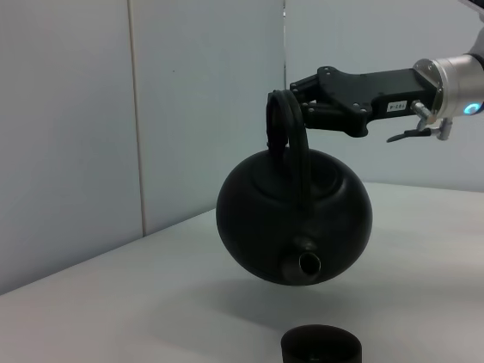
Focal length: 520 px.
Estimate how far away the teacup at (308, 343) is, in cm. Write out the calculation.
Actual span ≈ 5.1 cm
Endpoints: (281, 343), (360, 343)
Span in the image = 360 - 281 = 79 px
Depth = focal length * actual span / span in the image = 520 * 5.1 / 79 = 33.6 cm
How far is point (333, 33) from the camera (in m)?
0.910
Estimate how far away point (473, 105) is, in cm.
44.6
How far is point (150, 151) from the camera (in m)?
0.684
